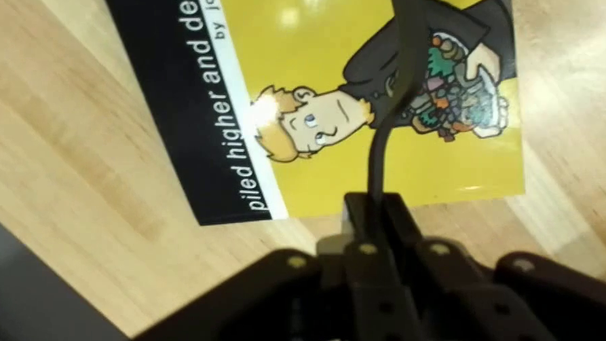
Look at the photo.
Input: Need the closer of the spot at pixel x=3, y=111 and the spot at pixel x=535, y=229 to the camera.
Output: The spot at pixel x=535, y=229.
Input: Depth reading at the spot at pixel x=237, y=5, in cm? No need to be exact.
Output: ~24 centimeters.
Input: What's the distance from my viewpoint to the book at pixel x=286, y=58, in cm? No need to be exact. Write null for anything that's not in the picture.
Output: ~25 centimeters.
